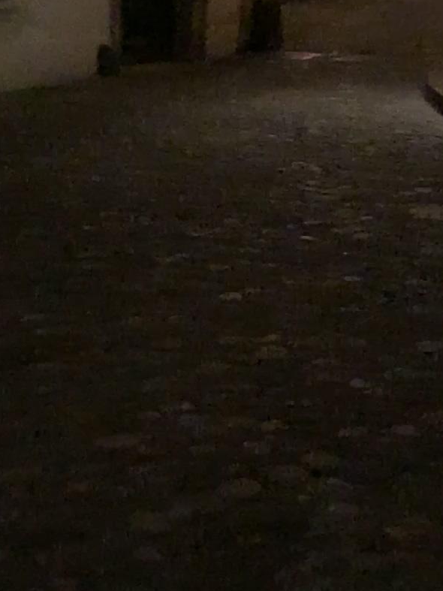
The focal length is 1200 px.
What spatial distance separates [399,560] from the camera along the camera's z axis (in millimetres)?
2607

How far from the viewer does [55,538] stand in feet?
8.60

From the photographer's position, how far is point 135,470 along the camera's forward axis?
2.96 m

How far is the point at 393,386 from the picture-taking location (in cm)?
356

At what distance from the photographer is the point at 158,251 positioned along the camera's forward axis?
16.1 feet

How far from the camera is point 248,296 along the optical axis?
4358 mm

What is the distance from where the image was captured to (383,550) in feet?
8.69
